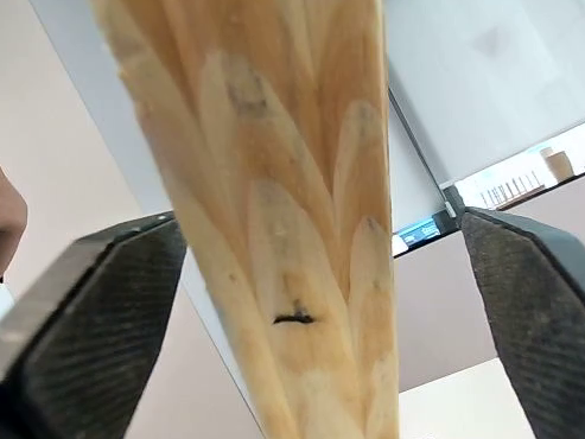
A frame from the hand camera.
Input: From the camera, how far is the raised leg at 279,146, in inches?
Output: 2.6 in
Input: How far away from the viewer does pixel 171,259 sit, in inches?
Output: 3.6 in
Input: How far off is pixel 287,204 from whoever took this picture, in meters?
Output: 0.070 m
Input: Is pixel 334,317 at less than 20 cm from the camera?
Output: yes
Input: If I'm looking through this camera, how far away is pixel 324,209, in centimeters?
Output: 7.1 cm
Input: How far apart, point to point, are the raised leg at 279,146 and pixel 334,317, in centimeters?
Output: 4.1 cm
